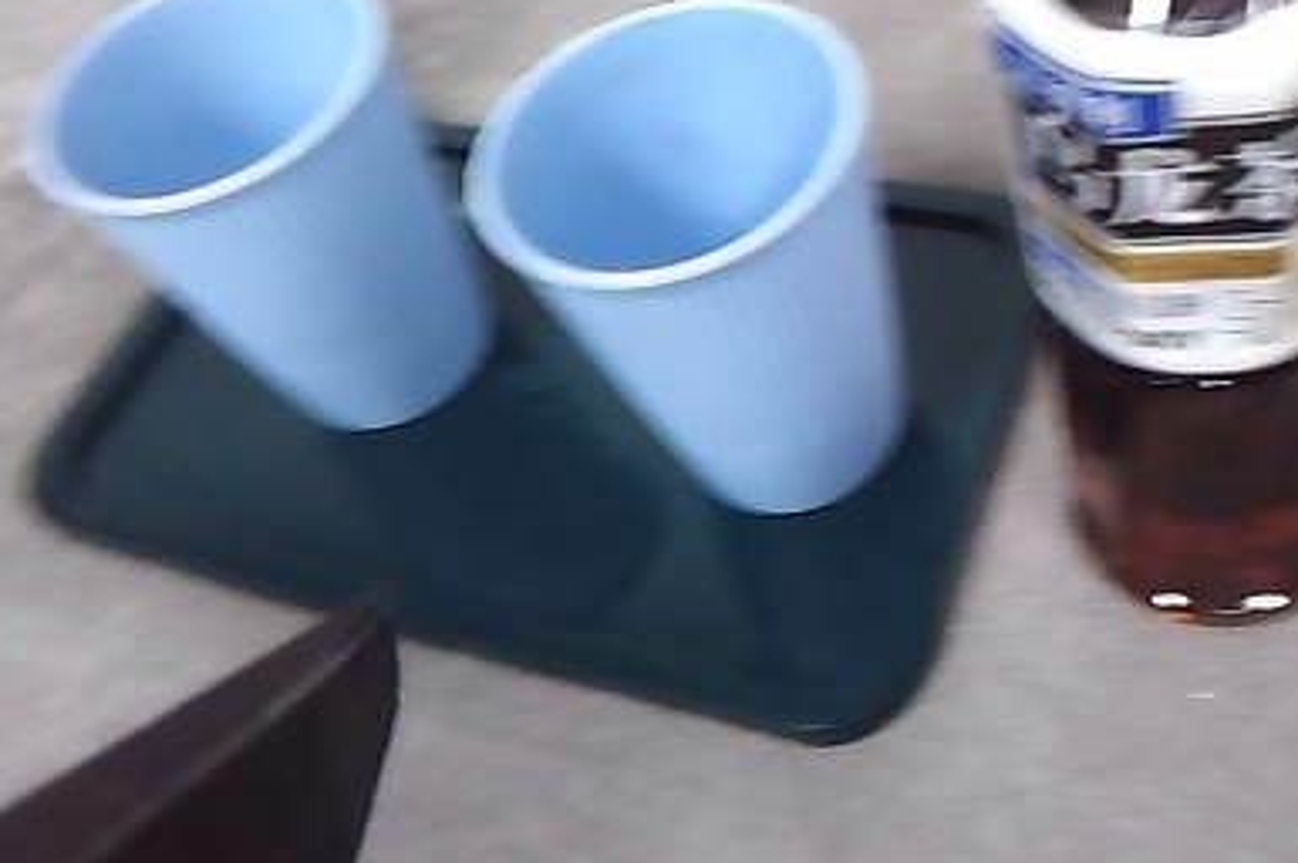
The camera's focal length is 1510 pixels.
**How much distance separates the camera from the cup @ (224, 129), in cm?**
39.8

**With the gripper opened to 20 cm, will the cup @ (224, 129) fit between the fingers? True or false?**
True.

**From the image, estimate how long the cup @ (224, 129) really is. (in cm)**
12.3

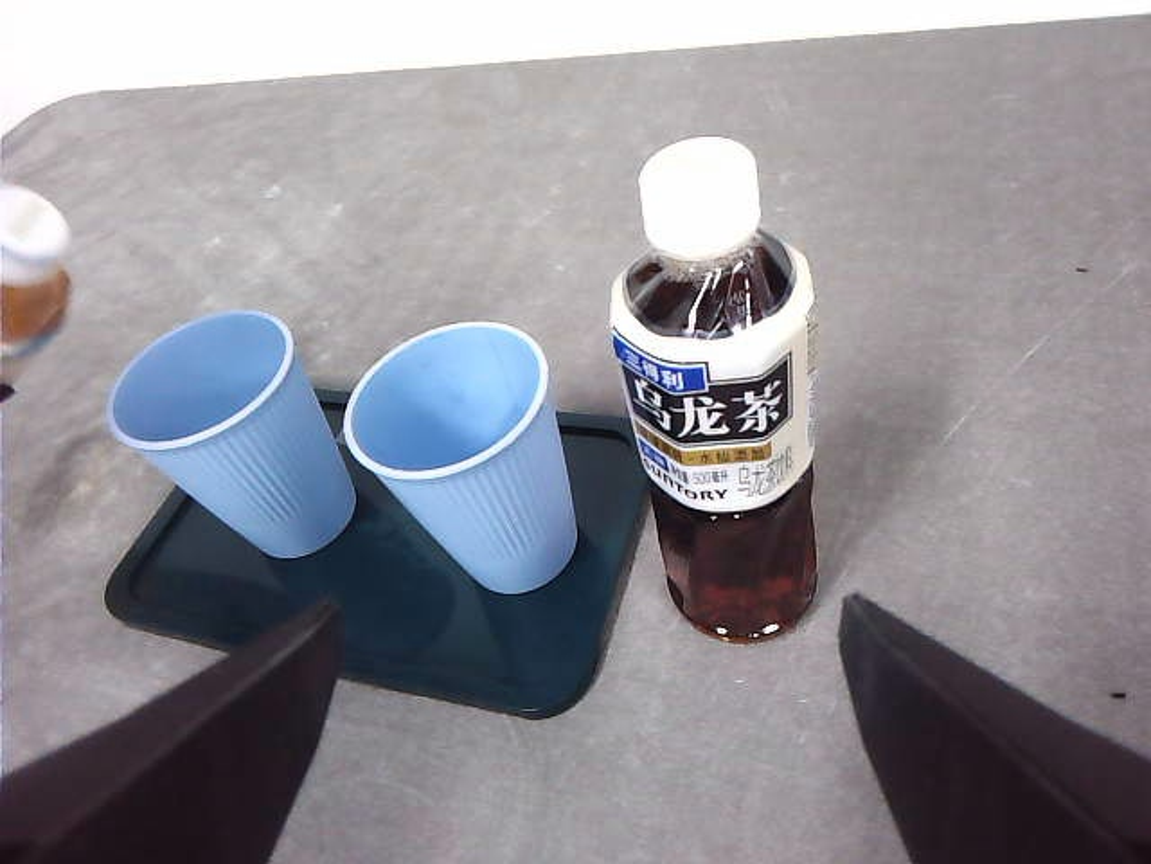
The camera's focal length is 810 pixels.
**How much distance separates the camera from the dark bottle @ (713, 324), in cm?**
22.0

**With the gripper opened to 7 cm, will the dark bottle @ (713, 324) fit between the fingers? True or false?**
True.

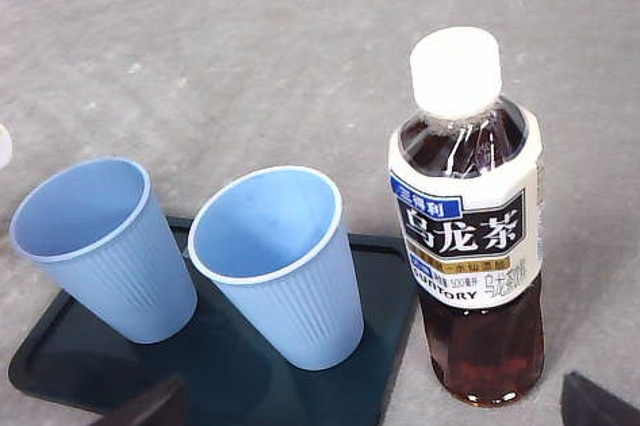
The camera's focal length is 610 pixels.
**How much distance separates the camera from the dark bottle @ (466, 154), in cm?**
21.9

